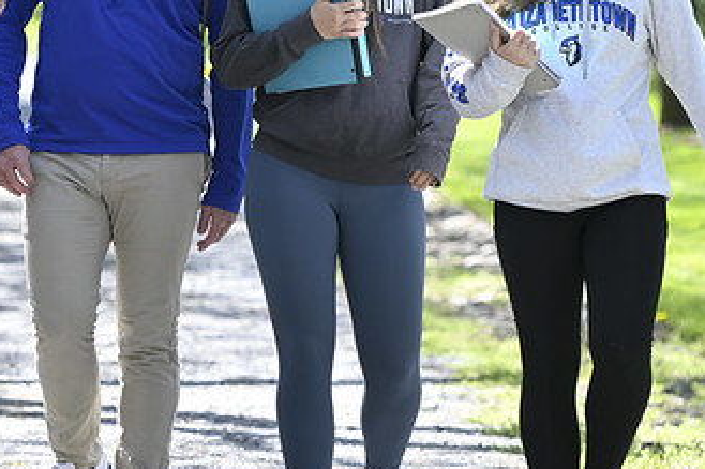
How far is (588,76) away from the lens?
12.7 m

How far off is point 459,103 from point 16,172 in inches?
47.0

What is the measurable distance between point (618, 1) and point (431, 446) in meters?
6.68

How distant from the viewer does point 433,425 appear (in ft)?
67.5

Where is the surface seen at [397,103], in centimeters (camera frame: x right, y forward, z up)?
(12, 1330, 35)

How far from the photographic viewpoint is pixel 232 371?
961 inches

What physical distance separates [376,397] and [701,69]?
1.48m

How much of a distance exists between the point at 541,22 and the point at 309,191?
877mm

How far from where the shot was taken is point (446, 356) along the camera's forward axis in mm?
25897

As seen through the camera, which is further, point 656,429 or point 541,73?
point 656,429

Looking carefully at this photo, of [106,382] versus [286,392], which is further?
[106,382]

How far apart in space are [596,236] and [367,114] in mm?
814

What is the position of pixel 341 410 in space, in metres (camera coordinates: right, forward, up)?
(-0.05, 21.63, -0.76)

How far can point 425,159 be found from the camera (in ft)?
43.4

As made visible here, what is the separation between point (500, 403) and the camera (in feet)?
72.3

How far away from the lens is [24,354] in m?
25.2

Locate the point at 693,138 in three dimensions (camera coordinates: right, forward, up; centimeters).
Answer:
(436, 6422, 124)

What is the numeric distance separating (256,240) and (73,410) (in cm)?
68

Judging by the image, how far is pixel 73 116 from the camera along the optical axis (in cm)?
1319

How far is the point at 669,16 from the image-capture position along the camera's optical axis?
12.7 m

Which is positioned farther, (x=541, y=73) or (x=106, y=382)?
(x=106, y=382)
